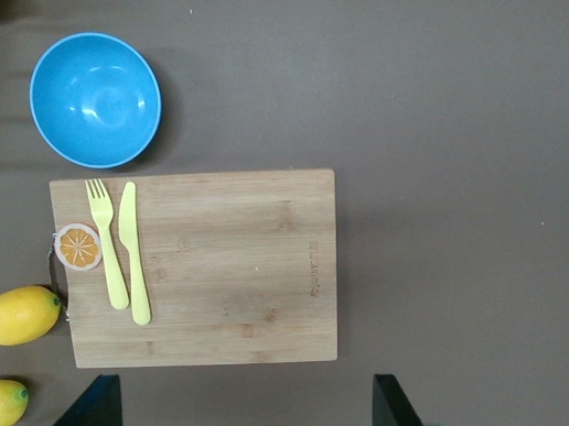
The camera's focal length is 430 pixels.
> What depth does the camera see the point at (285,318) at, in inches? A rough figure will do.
20 inches.
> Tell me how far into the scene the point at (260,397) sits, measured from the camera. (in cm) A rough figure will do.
55 centimeters.
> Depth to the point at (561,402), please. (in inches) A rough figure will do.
22 inches.
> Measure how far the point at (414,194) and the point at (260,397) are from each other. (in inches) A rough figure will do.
13 inches.
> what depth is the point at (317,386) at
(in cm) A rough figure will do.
55 centimeters.
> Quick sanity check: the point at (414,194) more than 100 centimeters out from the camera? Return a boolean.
False
